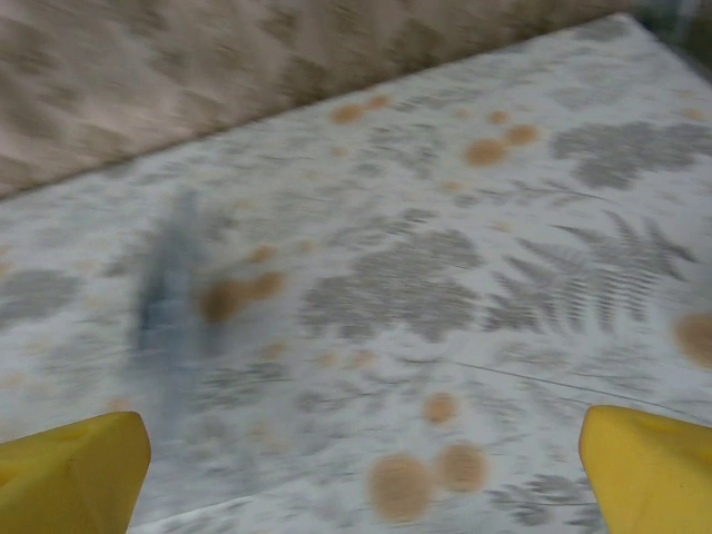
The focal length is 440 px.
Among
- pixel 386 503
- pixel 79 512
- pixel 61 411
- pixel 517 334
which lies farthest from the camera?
pixel 61 411

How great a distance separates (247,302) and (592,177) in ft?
1.039

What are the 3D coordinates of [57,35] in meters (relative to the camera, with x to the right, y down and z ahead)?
(-0.328, -0.251, 0.466)

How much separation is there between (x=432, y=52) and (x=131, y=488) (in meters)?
0.548

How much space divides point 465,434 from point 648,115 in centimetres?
33.8

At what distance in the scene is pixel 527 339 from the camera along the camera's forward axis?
0.984 ft

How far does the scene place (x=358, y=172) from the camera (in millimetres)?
447

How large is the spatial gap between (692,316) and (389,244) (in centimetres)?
22.2

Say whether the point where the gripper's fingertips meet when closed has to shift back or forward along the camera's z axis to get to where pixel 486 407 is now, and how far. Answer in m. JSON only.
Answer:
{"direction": "forward", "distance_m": 0.187}

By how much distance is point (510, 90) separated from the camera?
46.5cm

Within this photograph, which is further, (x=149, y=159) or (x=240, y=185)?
(x=149, y=159)

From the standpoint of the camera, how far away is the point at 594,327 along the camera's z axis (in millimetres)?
293

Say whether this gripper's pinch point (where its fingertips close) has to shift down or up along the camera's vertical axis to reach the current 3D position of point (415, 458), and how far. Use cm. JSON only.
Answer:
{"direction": "down", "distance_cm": 8.6}

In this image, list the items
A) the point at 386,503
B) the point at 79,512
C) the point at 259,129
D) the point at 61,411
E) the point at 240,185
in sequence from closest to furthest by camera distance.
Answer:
the point at 79,512 < the point at 386,503 < the point at 61,411 < the point at 240,185 < the point at 259,129

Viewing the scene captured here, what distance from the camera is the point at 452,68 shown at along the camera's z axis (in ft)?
1.691

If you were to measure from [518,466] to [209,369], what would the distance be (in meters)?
0.238

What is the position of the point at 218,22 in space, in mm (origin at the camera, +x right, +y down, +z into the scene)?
(-155, -268, 473)

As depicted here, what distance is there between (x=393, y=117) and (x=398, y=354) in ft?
0.943

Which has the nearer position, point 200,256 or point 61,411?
point 61,411

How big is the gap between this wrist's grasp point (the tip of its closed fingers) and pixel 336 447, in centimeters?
21.4

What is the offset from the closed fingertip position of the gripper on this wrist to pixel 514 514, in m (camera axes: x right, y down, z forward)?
(0.086, 0.104, 0.149)

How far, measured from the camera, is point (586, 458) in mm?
92

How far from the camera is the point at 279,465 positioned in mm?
291

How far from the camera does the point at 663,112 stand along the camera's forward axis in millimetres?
392

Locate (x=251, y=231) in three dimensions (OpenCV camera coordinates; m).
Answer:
(-0.107, -0.035, 0.434)

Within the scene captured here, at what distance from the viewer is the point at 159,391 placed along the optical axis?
350 mm

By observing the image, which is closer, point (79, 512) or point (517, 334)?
point (79, 512)
